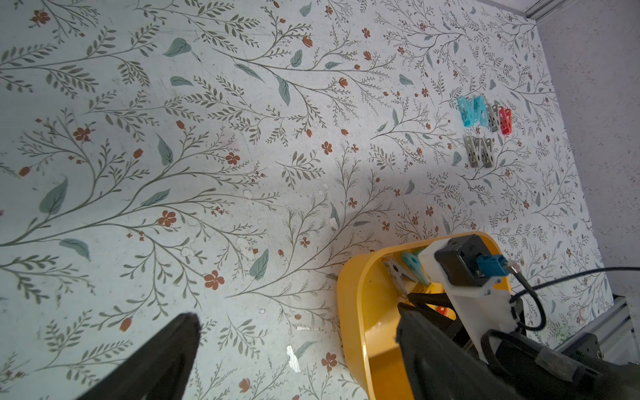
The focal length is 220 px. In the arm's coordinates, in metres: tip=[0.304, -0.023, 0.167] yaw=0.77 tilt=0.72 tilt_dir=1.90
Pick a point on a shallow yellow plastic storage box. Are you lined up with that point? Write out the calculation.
Shallow yellow plastic storage box: at (370, 299)
Where the gripper would land if lowered vertically: (255, 272)
Offset right in the picture ~ 0.150 m
Offset up in the picture ~ -0.041 m
Picture right, in the arm's axes = (cos(yaw), sin(yaw)) = (cos(0.77), sin(0.77)) = (0.718, 0.696)
Picture up, in the arm's axes = (-sin(yaw), cos(yaw)) = (-0.696, 0.718)
Move = offset right * picture right + offset up * picture up = 0.150 * (0.718, 0.696) + (-0.041) * (-0.696, 0.718) = (0.136, 0.075) m
Target = tip + move = (0.304, -0.023) + (0.136, 0.075) = (0.440, 0.052) m
Distance to move = sqrt(0.136**2 + 0.075**2) = 0.155 m
Lined up (within 0.02 m)? 0.155 >= 0.02, so no
